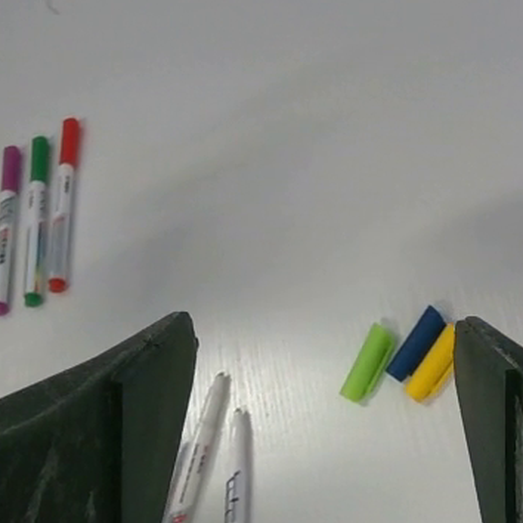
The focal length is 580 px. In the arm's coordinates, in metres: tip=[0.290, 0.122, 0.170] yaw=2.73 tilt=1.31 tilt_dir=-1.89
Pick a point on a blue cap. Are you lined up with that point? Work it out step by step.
Blue cap: pixel (429, 328)
Going straight down, the gripper lands at: (448, 415)
Error right in the image ≈ -0.005 m
Error up in the image ≈ 0.042 m
Image right, in the arm's axes = (cos(yaw), sin(yaw)) = (cos(2.73), sin(2.73)) = (-0.916, 0.400)
Image up, in the arm's axes = (-sin(yaw), cos(yaw)) = (-0.400, -0.916)
Move = error right × image right + error up × image up = -0.005 × (-0.916, 0.400) + 0.042 × (-0.400, -0.916) = (-0.012, -0.040) m
Goal = tip + move = (0.290, 0.122) + (-0.012, -0.040) = (0.278, 0.082) m
Distance to move = √((-0.012)² + (-0.040)²) = 0.042 m
Lined up (within 0.02 m)? 0.042 ≥ 0.02, so no
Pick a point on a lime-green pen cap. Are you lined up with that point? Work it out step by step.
Lime-green pen cap: pixel (373, 358)
Going straight down, the gripper lands at: (448, 415)
Error right in the image ≈ -0.036 m
Error up in the image ≈ 0.030 m
Image right, in the arm's axes = (cos(yaw), sin(yaw)) = (cos(2.73), sin(2.73)) = (-0.916, 0.400)
Image up, in the arm's axes = (-sin(yaw), cos(yaw)) = (-0.400, -0.916)
Move = error right × image right + error up × image up = -0.036 × (-0.916, 0.400) + 0.030 × (-0.400, -0.916) = (0.021, -0.042) m
Goal = tip + move = (0.290, 0.122) + (0.021, -0.042) = (0.311, 0.080) m
Distance to move = √(0.021² + (-0.042)²) = 0.047 m
Lined up (within 0.02 m)? 0.047 ≥ 0.02, so no
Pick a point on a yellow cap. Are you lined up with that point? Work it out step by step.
Yellow cap: pixel (429, 377)
Going straight down, the gripper lands at: (448, 415)
Error right in the image ≈ -0.007 m
Error up in the image ≈ 0.018 m
Image right, in the arm's axes = (cos(yaw), sin(yaw)) = (cos(2.73), sin(2.73)) = (-0.916, 0.400)
Image up, in the arm's axes = (-sin(yaw), cos(yaw)) = (-0.400, -0.916)
Move = error right × image right + error up × image up = -0.007 × (-0.916, 0.400) + 0.018 × (-0.400, -0.916) = (-0.001, -0.019) m
Goal = tip + move = (0.290, 0.122) + (-0.001, -0.019) = (0.289, 0.103) m
Distance to move = √((-0.001)² + (-0.019)²) = 0.019 m
Lined up (within 0.02 m)? 0.019 < 0.02, so yes
